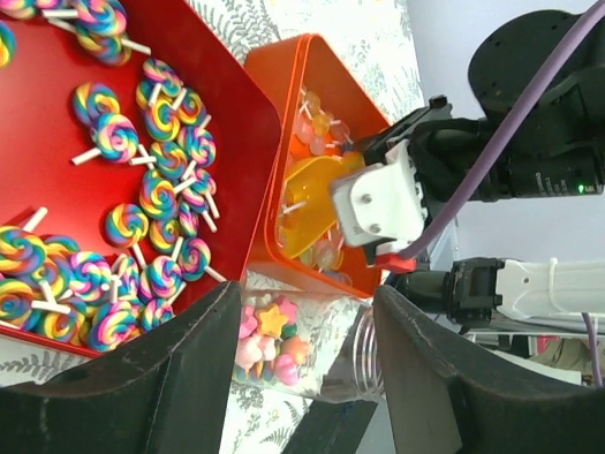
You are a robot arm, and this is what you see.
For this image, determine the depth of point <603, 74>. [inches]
That's 8.0 inches.
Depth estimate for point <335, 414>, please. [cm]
It's roughly 48.2 centimetres from the lens.
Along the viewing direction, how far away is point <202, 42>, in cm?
Estimated at 26.3 centimetres.
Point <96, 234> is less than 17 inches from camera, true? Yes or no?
yes
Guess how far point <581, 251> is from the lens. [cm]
Approximately 79.6 centimetres.
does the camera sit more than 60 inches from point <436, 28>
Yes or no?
no
